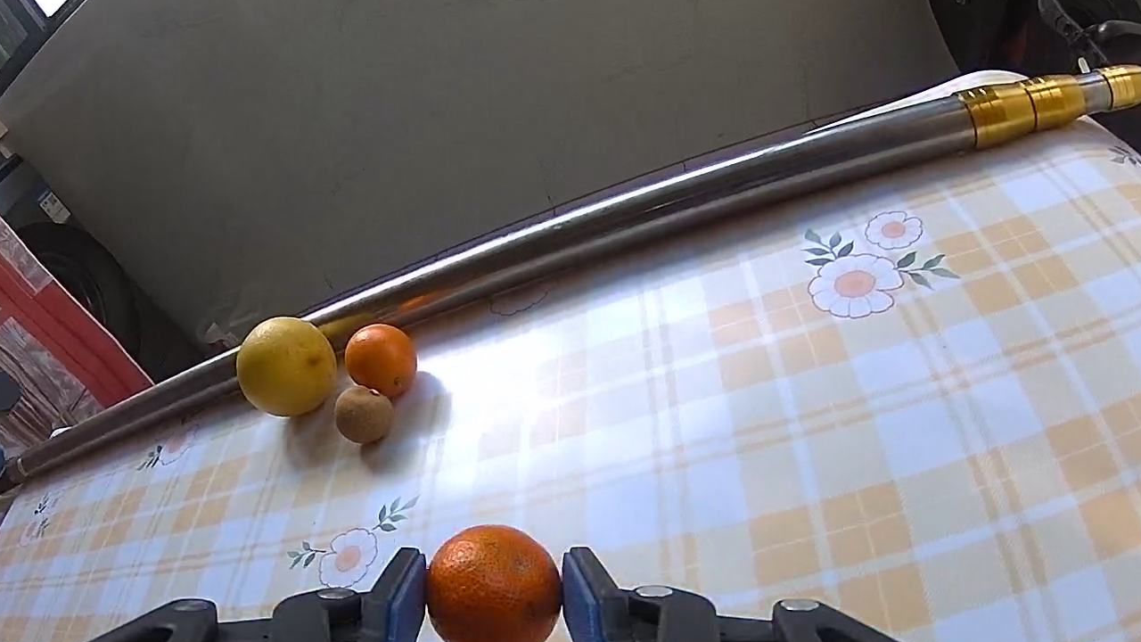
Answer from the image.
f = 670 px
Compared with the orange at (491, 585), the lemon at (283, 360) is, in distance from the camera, farther.
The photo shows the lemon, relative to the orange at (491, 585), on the left.
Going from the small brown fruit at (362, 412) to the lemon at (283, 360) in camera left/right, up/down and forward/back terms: 49 mm to the left, 26 mm up and 32 mm forward.
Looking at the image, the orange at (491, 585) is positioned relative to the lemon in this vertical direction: down.
